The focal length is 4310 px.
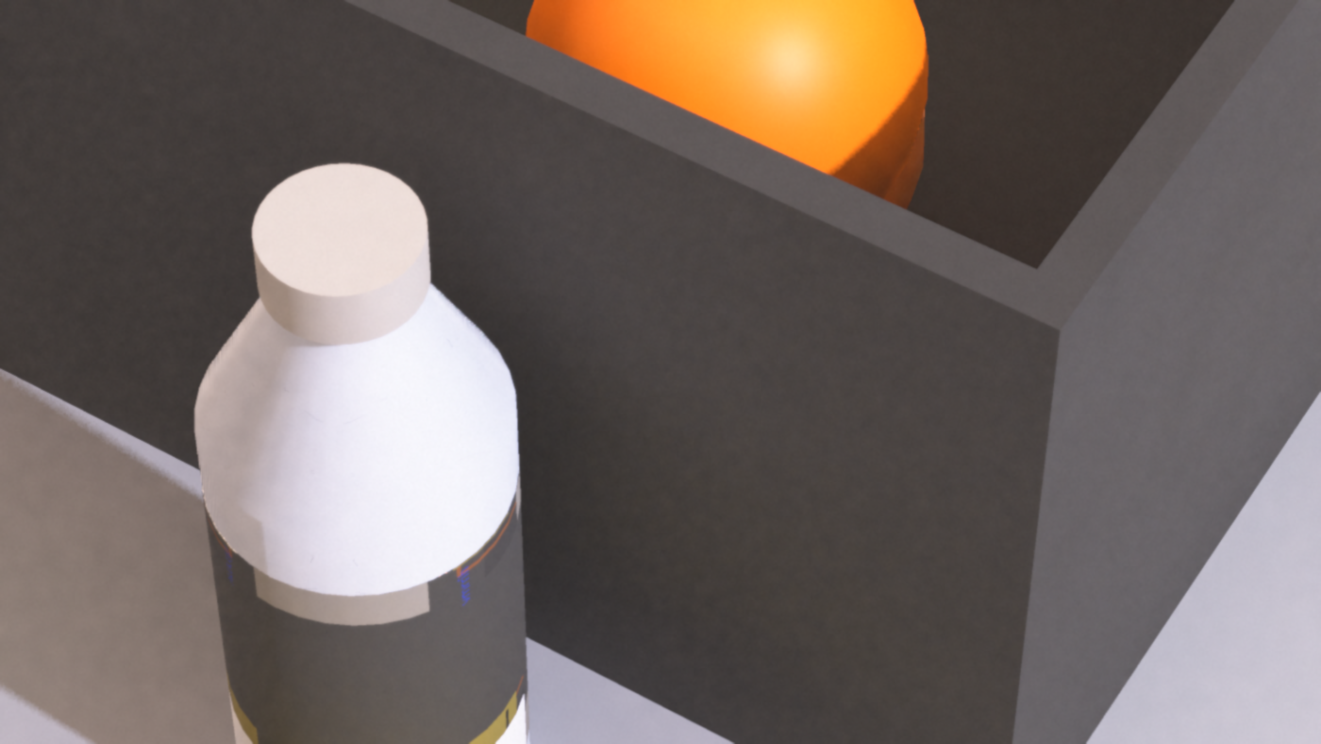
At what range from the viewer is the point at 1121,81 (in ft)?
3.218

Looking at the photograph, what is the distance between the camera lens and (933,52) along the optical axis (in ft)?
3.237

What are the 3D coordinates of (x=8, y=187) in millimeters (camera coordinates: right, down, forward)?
(-132, -38, 876)

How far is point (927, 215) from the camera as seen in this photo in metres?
0.956

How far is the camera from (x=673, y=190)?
0.751 meters

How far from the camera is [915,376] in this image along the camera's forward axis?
75.0 cm

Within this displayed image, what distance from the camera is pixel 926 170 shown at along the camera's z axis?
964 millimetres

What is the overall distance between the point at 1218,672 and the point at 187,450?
0.221m

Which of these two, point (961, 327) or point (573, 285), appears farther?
point (573, 285)

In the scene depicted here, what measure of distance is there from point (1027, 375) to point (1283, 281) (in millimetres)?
135

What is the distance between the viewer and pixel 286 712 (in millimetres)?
808

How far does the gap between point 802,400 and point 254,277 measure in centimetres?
13.1

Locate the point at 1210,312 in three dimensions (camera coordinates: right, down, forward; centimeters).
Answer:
(10.3, -1.1, 80.8)

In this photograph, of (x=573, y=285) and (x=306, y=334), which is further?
(x=573, y=285)

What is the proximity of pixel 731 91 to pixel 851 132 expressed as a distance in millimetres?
26

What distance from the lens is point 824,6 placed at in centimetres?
80.9

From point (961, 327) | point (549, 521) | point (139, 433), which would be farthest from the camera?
point (139, 433)
